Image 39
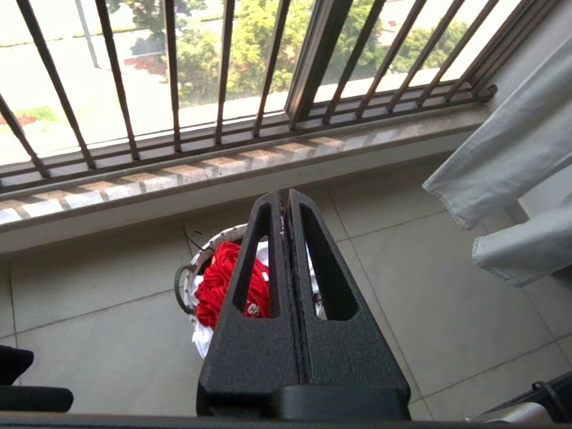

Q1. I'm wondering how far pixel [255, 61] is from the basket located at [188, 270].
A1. 59 cm

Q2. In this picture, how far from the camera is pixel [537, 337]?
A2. 160 cm

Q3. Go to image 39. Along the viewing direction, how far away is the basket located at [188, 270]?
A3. 103 cm

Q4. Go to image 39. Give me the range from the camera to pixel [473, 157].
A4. 101 cm

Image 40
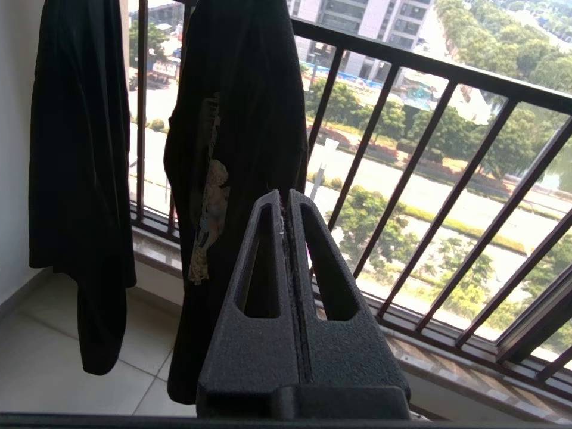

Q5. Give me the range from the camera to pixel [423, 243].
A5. 110 cm

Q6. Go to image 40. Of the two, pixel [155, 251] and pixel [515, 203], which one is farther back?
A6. pixel [155, 251]

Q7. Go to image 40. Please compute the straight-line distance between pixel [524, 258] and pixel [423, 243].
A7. 24 cm

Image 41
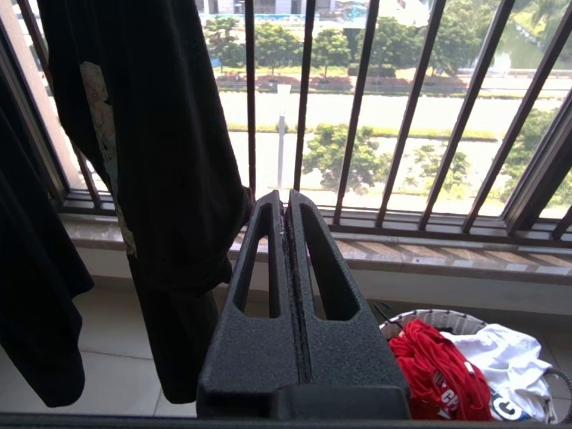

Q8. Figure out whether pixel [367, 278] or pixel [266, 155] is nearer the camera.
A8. pixel [266, 155]

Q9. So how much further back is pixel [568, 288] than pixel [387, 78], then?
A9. 31 cm

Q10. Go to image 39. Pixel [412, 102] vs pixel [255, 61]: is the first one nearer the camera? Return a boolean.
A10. false

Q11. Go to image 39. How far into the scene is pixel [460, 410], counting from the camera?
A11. 139 cm

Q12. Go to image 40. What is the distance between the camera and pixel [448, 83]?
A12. 89 cm

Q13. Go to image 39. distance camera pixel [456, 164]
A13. 104 cm

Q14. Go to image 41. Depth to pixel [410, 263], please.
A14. 122 cm

